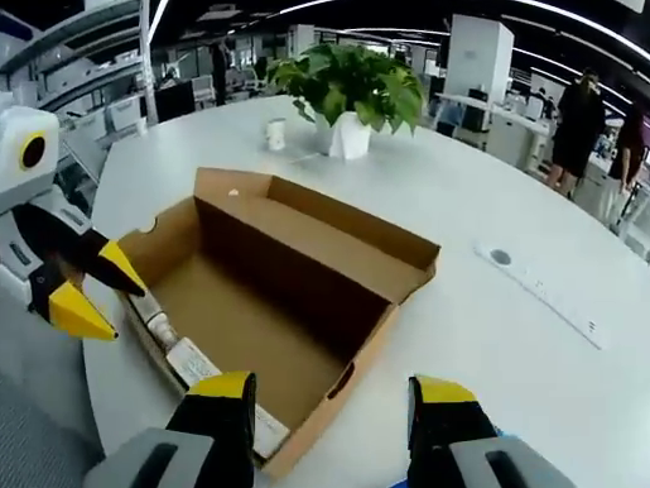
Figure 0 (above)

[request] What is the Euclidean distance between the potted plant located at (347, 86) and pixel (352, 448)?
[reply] 60.2 cm
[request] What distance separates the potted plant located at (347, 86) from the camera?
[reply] 49.9 cm
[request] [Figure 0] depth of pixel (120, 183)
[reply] 58.6 cm
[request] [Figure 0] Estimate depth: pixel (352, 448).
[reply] 18.0 cm
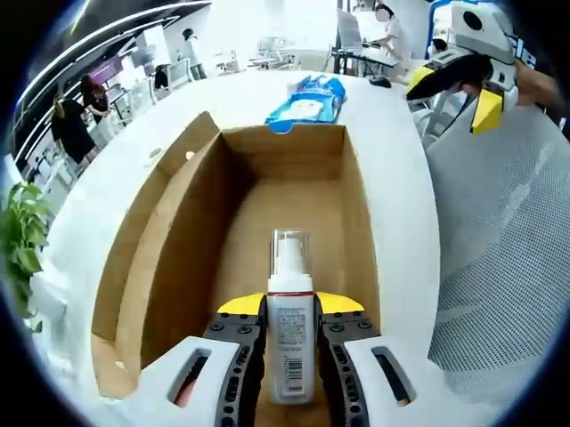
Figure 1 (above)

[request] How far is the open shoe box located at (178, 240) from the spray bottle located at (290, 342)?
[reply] 12.2 cm
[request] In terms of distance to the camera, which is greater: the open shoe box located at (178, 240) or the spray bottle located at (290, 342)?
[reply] the open shoe box
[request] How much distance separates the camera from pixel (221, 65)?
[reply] 310.6 cm
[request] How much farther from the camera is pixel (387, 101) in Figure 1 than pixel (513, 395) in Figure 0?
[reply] 25.8 cm
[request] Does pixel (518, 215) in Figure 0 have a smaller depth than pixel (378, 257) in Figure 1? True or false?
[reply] false
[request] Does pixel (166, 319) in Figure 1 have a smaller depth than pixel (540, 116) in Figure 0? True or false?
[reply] true
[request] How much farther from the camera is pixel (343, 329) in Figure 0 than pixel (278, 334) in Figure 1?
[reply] 15.7 cm
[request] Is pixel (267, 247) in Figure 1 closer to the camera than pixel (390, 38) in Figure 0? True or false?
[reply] true
